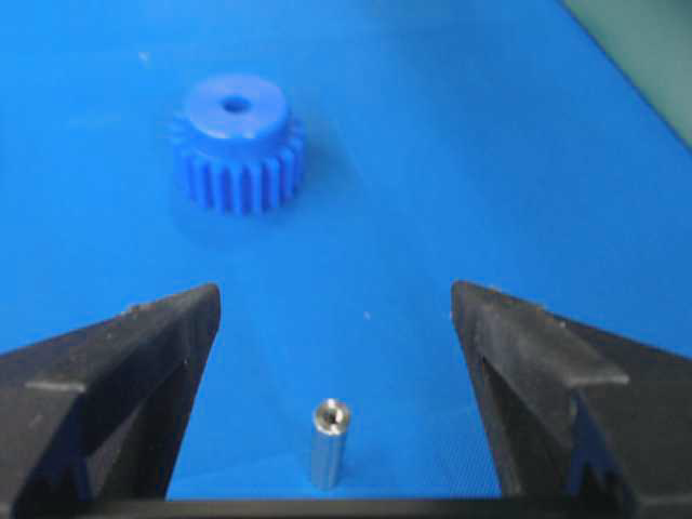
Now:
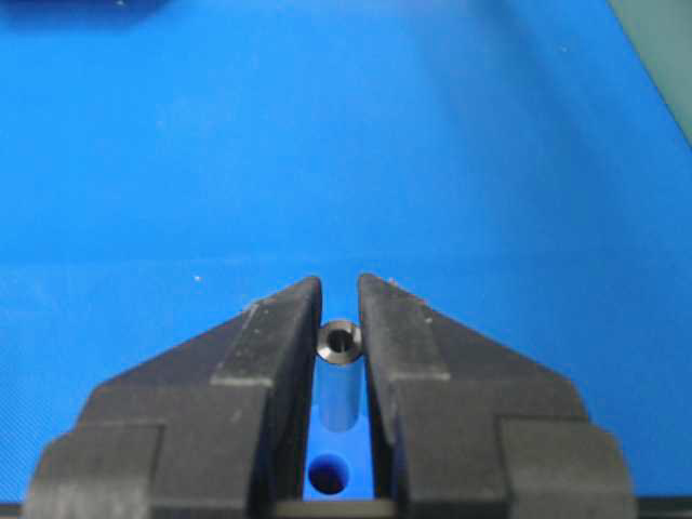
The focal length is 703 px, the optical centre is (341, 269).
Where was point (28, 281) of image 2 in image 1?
[14, 84]
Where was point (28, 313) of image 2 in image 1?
[17, 99]
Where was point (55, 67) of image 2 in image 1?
out of view
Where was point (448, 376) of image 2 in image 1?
on the gripper
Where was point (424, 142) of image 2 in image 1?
out of view
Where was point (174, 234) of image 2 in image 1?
[122, 53]
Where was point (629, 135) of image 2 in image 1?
out of view
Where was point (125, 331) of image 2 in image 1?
[91, 104]
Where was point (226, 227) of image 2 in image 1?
[162, 46]
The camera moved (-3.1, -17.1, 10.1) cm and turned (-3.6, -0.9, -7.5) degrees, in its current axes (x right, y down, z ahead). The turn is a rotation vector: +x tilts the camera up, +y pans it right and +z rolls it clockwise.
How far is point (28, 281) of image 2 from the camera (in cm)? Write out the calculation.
Match in image 1: (14, 84)
Lens distortion: small
With the camera's turn undone = (14, 84) rotated by (3.6, 0.9, 7.5) degrees = (51, -4)
Parallax in y = -4 - 281 = -285 px
Pixels from centre = -4 - 269 = -273 px
Depth = (focal length * move down - pixels from centre * move ahead) / parallax = (703 * (-17.1) - (-273) * 10.1) / (-285) = (-12021.3 - (-2757.3)) / (-285) = -9264 / (-285) = 32.5 cm
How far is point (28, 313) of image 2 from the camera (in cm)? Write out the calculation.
Match in image 1: (17, 99)
Lens distortion: small
With the camera's turn undone = (17, 99) rotated by (3.6, 0.9, 7.5) degrees = (52, 12)
Parallax in y = 12 - 313 = -301 px
Pixels from centre = 12 - 269 = -257 px
Depth = (focal length * move down - pixels from centre * move ahead) / parallax = (703 * (-17.1) - (-257) * 10.1) / (-301) = (-12021.3 - (-2595.7)) / (-301) = -9425.6 / (-301) = 31.3 cm
